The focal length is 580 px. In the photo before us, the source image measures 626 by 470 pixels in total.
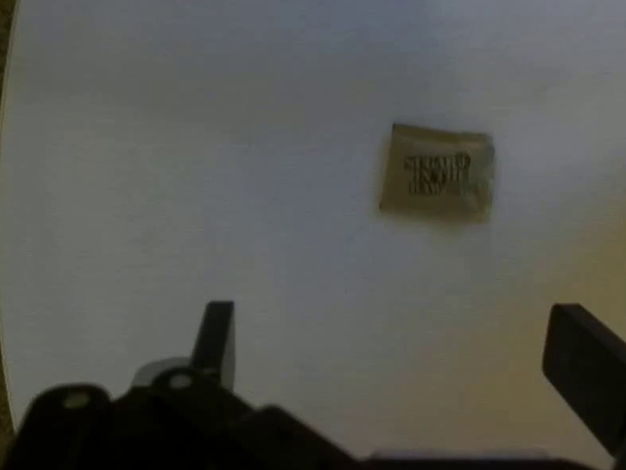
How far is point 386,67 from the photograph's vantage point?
1.072 ft

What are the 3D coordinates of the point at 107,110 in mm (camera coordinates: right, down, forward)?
(-122, -74, 340)

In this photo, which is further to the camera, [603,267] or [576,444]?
[576,444]

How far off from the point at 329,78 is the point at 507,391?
0.719ft

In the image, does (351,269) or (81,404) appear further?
(351,269)

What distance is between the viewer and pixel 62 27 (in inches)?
12.99

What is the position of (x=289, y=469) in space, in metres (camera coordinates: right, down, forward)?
(-0.004, 0.034, 0.083)

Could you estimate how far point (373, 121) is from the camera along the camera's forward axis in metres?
0.33

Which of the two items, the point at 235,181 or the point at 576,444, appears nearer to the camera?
the point at 235,181

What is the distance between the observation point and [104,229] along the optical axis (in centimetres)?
35.6

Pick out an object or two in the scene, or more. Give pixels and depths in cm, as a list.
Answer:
- table (216, 191): 34.7 cm

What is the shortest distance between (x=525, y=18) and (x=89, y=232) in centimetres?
28.0

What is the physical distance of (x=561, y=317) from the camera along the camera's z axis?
6.09 inches

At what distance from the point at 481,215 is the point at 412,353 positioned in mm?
95

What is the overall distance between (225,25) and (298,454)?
0.29m

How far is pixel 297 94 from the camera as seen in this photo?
0.33 metres

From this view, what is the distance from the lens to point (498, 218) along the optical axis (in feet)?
1.13

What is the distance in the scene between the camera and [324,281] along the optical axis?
1.171 feet
